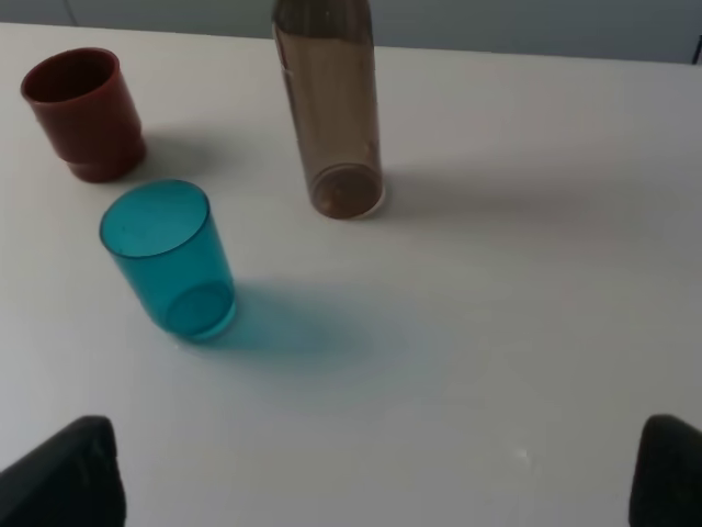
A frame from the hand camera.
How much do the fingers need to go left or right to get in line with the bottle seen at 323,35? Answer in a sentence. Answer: With respect to the gripper tips, the lateral displacement of the bottle seen at 323,35 is 0.4in left.
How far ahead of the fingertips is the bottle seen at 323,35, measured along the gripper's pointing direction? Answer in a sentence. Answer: The along-axis distance from the fingertips to the bottle seen at 323,35 works out to 13.4in.
